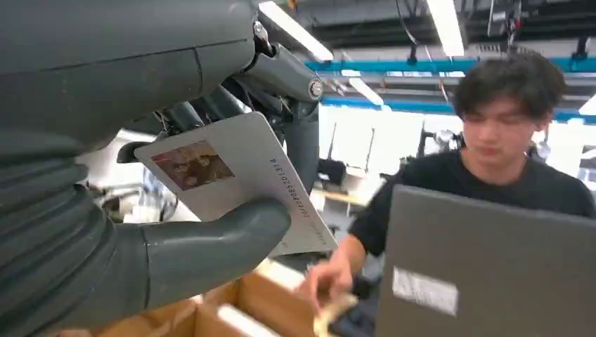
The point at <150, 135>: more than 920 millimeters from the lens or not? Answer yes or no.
No.
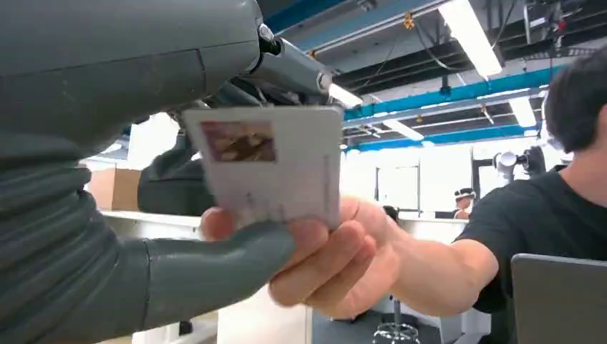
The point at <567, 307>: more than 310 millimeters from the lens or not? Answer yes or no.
No.
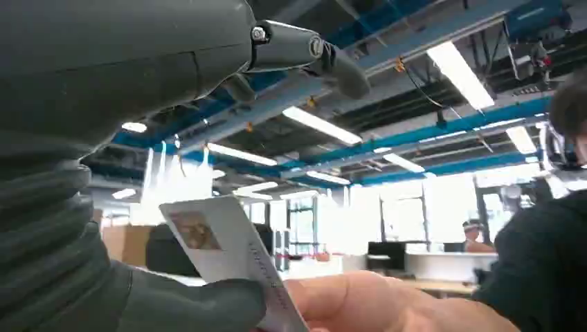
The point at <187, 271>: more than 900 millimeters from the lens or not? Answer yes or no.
No.
